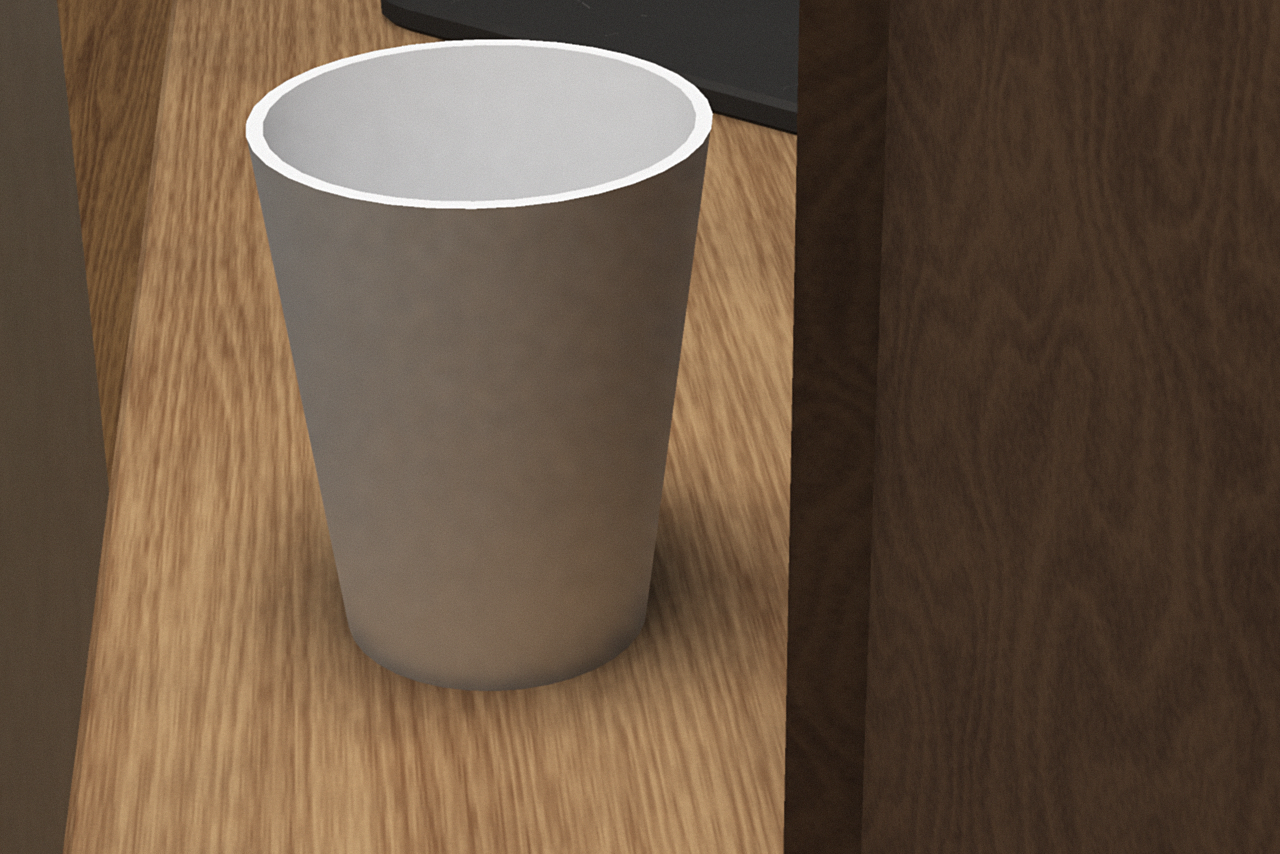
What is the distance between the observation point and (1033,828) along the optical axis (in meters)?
0.310

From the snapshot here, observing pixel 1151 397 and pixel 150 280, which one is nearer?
pixel 1151 397

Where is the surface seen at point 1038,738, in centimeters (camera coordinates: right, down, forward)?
(4.3, 3.4, 30.5)

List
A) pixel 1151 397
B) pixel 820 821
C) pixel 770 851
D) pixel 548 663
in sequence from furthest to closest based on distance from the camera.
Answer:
pixel 548 663
pixel 770 851
pixel 820 821
pixel 1151 397

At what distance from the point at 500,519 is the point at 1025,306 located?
0.829 feet

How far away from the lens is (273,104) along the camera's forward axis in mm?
545

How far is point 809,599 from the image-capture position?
37.3cm

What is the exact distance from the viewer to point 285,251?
0.526 metres

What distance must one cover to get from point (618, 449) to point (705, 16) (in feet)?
1.229

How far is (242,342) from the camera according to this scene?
703mm

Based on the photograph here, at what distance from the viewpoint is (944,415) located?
327mm

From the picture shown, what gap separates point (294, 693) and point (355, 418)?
0.062m

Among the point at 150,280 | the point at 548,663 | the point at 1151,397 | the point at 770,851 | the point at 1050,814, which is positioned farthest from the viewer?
the point at 150,280

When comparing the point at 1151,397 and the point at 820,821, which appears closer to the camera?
the point at 1151,397

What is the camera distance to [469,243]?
50.2 cm

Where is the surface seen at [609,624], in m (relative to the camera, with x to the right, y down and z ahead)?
(-0.006, 0.039, 0.564)

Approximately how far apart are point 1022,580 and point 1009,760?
24 mm

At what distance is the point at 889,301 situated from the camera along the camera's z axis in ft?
1.130

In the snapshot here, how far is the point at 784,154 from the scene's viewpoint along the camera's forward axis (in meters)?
0.812

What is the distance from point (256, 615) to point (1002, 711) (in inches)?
11.62

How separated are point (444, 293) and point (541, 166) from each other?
8.0 cm

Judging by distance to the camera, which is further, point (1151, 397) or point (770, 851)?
point (770, 851)

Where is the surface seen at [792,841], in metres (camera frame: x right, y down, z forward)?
(0.021, 0.057, 0.391)
